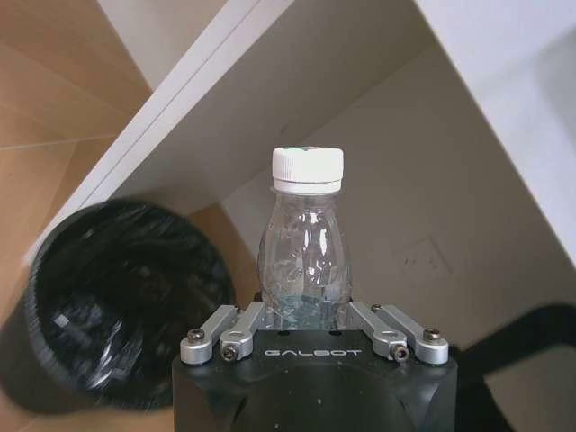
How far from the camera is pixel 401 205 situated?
0.708 m

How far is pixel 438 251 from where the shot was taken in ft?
2.304

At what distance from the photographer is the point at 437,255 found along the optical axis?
0.705m

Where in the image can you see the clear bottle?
(306, 247)

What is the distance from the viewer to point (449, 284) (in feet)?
2.316

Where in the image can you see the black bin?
(109, 298)
